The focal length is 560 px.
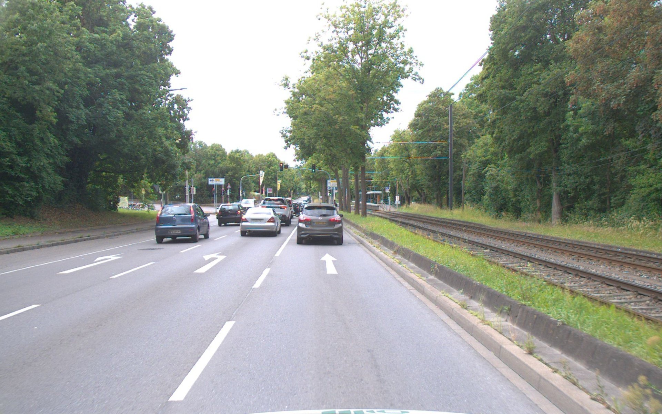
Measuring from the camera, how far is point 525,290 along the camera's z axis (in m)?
7.25

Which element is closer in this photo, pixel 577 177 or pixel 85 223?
pixel 577 177

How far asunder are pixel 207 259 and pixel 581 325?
37.5ft

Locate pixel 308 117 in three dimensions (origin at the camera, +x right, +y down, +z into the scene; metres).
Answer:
(-1.95, -5.73, 38.99)

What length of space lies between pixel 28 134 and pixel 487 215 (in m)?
33.4

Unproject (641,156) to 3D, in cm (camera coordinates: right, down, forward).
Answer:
(1445, -212, 2640)

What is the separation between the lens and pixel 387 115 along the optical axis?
158ft

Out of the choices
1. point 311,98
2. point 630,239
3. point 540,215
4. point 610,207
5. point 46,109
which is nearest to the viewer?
point 630,239

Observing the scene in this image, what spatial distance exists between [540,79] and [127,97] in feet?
75.7

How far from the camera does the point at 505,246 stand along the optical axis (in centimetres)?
2144

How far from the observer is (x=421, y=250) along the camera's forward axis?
47.0 ft

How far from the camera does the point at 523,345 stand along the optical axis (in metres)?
5.69

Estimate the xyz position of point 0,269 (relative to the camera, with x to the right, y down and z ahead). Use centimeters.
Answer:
(-840, 157, 1394)

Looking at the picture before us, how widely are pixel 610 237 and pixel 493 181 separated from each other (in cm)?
2632

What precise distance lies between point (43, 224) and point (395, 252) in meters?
20.9

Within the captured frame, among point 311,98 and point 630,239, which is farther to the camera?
point 311,98

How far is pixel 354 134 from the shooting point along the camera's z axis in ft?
124

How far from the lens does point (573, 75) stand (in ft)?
82.7

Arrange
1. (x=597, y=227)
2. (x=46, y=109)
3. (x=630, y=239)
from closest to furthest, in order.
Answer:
(x=630, y=239)
(x=46, y=109)
(x=597, y=227)

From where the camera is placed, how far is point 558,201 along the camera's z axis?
34.2m

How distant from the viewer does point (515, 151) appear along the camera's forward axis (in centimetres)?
3940

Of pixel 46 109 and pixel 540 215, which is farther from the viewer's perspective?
pixel 540 215

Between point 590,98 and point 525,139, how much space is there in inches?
372
